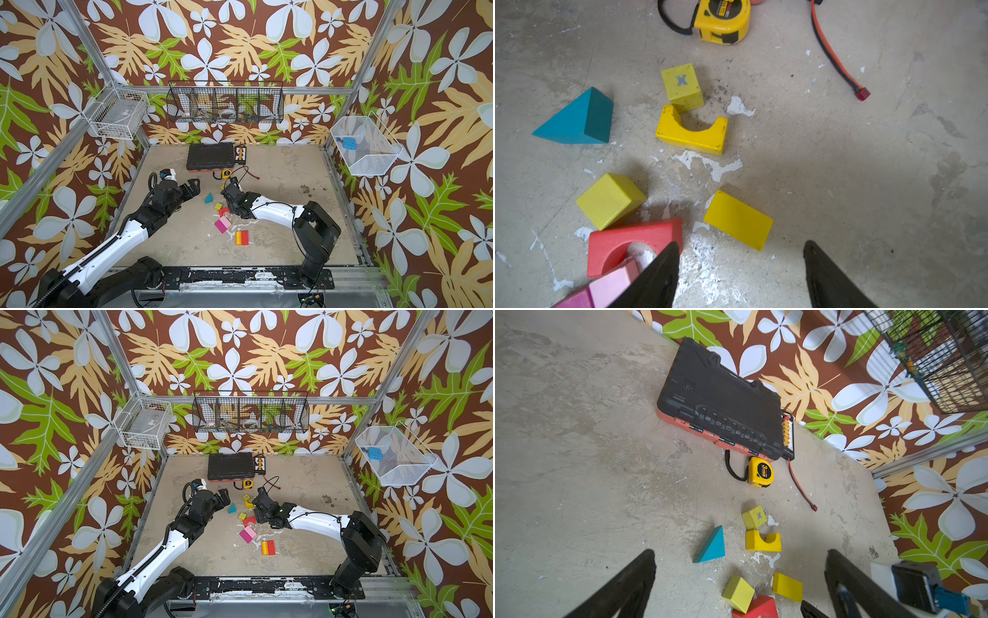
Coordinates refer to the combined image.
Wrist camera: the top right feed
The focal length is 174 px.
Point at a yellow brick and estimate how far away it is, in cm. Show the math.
Position in the image: (738, 220)
Edges: (709, 204), (768, 236)
Size in the image = sqrt((768 - 709)^2 + (236 - 204)^2) = 67 px
Physical size ≈ 5.9 cm
Depth = focal length * physical size / size in the image = 174 * 5.9 / 67 = 15.3 cm
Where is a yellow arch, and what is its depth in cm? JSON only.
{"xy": [690, 136], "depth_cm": 14.9}
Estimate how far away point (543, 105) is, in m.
0.17
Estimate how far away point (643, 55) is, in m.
0.19
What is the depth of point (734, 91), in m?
0.19
